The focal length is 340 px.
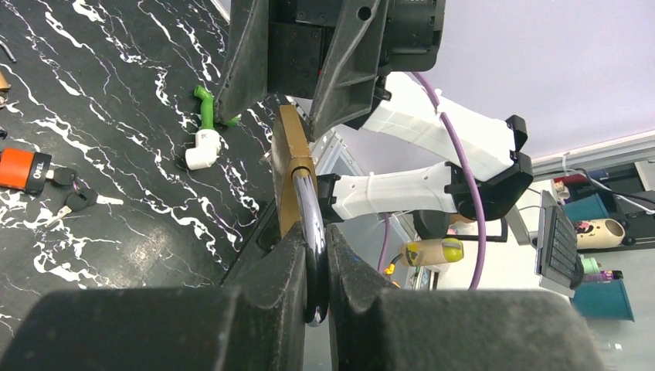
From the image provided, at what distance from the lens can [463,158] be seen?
39.1 centimetres

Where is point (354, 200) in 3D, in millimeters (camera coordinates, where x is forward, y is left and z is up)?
(567, -57, -20)

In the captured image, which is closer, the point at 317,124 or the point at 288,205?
the point at 288,205

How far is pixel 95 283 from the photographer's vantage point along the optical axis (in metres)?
0.413

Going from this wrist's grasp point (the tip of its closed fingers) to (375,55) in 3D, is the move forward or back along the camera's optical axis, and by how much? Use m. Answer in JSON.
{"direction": "forward", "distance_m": 0.070}

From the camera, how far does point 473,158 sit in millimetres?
399

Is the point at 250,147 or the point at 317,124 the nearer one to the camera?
the point at 317,124

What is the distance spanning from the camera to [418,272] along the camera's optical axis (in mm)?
1045

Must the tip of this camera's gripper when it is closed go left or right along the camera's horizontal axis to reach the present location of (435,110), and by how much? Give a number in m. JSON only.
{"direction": "right", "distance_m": 0.130}

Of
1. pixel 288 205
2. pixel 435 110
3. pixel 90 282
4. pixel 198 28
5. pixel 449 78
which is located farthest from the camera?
pixel 449 78

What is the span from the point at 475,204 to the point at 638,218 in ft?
9.883

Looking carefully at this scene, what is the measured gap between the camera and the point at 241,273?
57.5cm

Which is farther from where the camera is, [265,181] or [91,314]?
[265,181]

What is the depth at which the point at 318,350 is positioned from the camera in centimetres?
66.9

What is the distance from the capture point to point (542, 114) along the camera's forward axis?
2.151ft

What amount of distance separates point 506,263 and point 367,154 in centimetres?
199.8

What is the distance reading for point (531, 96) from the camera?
63.7cm

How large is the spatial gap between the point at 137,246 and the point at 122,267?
1.31 inches

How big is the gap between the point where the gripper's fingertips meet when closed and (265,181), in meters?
0.527

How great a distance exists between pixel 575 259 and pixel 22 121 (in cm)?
116.6

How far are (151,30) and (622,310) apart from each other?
2.816 metres

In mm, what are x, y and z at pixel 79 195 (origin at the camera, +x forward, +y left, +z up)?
(415, 303, -8)

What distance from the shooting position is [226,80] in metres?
0.188

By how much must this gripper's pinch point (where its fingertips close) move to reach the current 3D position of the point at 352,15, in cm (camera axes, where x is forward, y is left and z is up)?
(4.4, -2.0, 11.8)

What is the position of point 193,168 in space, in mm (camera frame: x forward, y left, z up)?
(530, 203, 33)

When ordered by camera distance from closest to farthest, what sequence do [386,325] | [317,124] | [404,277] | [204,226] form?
[386,325]
[317,124]
[204,226]
[404,277]

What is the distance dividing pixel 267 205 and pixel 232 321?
24.78 inches
